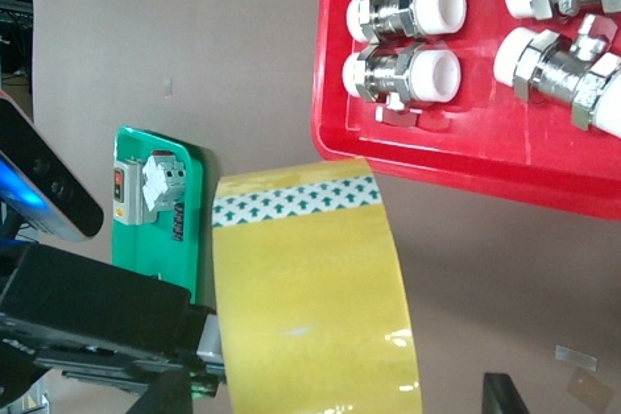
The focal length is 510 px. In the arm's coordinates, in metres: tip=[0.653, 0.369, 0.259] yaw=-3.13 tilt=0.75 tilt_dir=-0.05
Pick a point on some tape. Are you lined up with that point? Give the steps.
Tape: pixel (314, 343)
Going straight down, the gripper lands at: (342, 385)
Gap right in the image ≈ 0.006 m, ignoring height (the point only appears left of the landing spot because of the viewpoint)
Gap up in the image ≈ 0.020 m
Image right, in the arm's axes = (cos(yaw), sin(yaw)) = (cos(-3.13), sin(-3.13)) = (-1.000, -0.012)
Image up, in the arm's axes = (-sin(yaw), cos(yaw)) = (0.012, -1.000)
Move = gap right * image right + gap up * image up = 0.006 * (-1.000, -0.012) + 0.020 * (0.012, -1.000) = (-0.006, -0.020) m
New position = tip + move = (0.653, 0.369) + (-0.006, -0.020) = (0.647, 0.349) m
Distance to move = sqrt((-0.006)^2 + (-0.020)^2) = 0.021 m
Lined up (within 0.02 m)? 0.021 >= 0.02, so no
